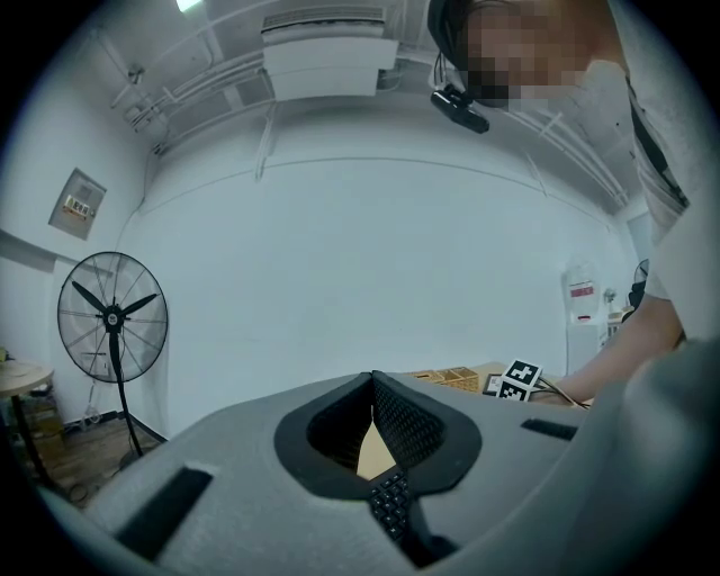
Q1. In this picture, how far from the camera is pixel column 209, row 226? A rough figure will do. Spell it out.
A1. Eighty-six centimetres.

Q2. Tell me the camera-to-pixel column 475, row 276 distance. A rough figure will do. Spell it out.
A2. Eighty-eight centimetres.

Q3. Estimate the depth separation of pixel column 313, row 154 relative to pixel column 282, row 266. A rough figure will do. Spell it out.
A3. Fifteen centimetres.

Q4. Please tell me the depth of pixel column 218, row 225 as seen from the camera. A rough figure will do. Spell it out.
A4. Eighty-six centimetres.

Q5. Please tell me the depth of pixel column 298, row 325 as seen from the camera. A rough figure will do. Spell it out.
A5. Seventy-eight centimetres.

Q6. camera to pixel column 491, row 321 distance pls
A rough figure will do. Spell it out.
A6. Eighty-three centimetres.

